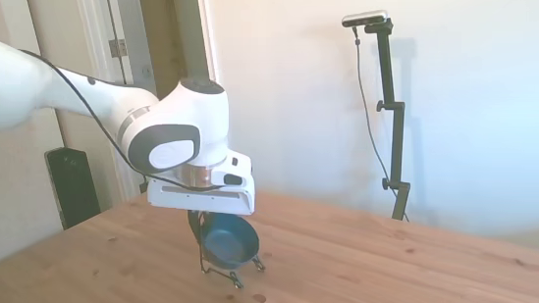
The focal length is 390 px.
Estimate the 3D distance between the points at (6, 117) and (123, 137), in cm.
16.2
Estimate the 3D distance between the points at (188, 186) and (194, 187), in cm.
1.6
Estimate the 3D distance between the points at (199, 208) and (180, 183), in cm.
6.4
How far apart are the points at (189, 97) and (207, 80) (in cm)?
5.7
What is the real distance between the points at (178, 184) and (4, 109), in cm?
32.7
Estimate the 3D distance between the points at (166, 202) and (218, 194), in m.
0.099
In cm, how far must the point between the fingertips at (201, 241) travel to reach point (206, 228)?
5.0
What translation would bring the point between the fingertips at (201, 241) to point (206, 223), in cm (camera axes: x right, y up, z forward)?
1.4, 4.7, -4.2
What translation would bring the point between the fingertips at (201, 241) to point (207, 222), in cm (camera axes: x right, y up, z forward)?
1.6, 5.0, -4.3
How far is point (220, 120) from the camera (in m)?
0.607
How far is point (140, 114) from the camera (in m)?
0.572
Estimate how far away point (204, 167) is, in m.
0.636
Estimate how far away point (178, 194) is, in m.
0.702
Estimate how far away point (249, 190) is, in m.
0.676
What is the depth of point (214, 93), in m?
0.586
